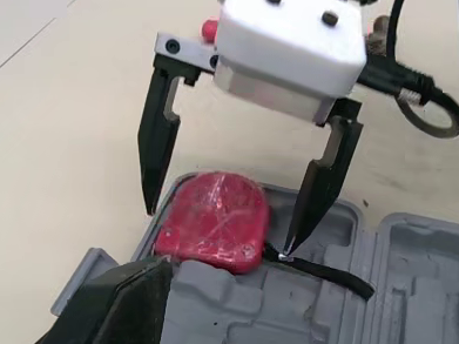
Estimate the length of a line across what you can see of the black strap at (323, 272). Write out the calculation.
Actual size: about 6.6 cm
Opposite edges: (264, 248), (374, 293)
Size in the image = sqrt((374 - 264)^2 + (293 - 248)^2) = 119 px
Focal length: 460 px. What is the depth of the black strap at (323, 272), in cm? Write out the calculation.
Depth = focal length * actual size / size in the image = 460 * 6.6 / 119 = 25.5 cm
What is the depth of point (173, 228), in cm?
26.1
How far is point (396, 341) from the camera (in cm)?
23.2
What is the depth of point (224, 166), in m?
0.328
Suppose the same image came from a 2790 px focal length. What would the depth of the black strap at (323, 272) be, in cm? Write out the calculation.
Depth = focal length * actual size / size in the image = 2790 * 6.6 / 119 = 154.7 cm
